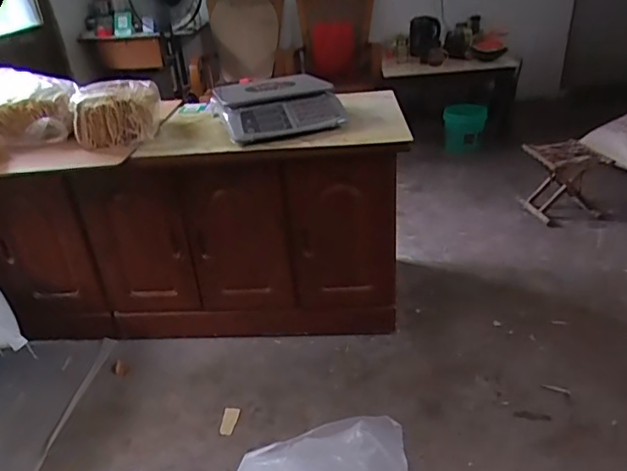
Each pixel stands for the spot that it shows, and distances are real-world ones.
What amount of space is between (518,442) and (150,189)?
1227 mm

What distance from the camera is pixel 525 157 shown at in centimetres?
213.3

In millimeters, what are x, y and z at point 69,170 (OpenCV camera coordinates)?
(-700, -186, 1432)

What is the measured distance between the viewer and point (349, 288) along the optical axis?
162.1 cm

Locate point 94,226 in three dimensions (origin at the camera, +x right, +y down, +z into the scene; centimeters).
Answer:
(-68.0, -2.8, 154.7)

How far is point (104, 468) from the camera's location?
124.7 centimetres

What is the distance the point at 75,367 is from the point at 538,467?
143.3 centimetres

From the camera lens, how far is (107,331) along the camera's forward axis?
1760mm

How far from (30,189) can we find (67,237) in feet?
0.602

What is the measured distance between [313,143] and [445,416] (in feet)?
2.781

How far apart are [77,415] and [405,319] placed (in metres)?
1.082

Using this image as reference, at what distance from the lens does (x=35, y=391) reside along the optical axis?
1.548 metres

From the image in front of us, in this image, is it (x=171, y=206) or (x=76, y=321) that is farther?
(x=76, y=321)

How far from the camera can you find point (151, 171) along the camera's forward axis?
1.412 meters

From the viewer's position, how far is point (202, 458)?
1335mm

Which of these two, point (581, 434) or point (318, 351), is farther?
point (318, 351)

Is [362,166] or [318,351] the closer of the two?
[362,166]

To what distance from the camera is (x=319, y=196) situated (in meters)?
1.524

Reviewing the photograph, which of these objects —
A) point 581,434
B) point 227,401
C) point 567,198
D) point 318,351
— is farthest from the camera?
point 567,198

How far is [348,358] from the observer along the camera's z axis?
5.118 feet

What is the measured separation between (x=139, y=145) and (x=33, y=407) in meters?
0.858

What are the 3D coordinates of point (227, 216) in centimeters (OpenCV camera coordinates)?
(-26.1, -5.8, 151.2)

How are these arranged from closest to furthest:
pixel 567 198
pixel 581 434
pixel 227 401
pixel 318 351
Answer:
pixel 581 434
pixel 227 401
pixel 318 351
pixel 567 198
